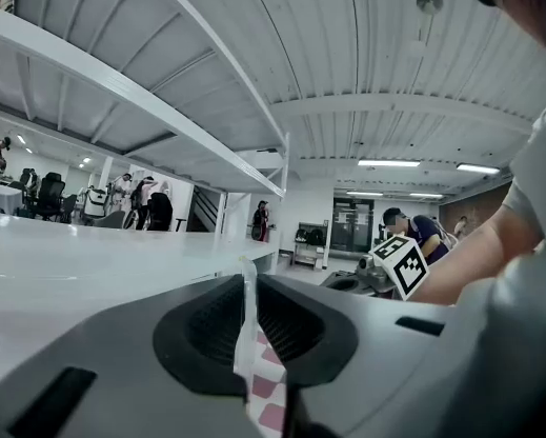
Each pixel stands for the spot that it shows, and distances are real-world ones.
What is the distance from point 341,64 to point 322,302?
2150mm

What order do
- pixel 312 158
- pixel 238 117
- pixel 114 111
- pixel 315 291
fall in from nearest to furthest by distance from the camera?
pixel 315 291, pixel 114 111, pixel 238 117, pixel 312 158

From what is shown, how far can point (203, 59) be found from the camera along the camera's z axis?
1.440 ft

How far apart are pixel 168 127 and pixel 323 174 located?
16.447 feet

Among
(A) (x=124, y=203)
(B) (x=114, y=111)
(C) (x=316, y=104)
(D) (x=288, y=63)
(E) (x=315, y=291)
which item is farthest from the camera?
(A) (x=124, y=203)

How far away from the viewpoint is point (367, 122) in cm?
214.7

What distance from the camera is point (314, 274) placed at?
153.02 inches

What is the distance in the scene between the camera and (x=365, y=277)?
0.249 m

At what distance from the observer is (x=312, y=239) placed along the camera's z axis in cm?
461.5

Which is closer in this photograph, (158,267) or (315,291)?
(315,291)

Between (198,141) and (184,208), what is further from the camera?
(184,208)

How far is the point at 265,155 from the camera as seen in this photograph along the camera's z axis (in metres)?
3.992

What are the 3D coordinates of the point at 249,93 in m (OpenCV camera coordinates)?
(-0.099, -0.625, 0.645)

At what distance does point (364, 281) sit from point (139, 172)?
5.256 m

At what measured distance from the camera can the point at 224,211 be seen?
149.3 cm

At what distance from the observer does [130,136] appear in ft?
1.331

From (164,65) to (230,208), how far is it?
123.2 cm

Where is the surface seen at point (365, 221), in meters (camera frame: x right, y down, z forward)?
(3.043, 0.134, 5.005)

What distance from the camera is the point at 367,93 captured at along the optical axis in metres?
1.547

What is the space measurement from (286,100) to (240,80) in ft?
5.704

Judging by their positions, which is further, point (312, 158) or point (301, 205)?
point (301, 205)

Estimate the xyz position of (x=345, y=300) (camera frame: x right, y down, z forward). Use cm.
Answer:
(3.7, 4.1, 7.5)

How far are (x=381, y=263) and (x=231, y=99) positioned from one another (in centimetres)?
95.5
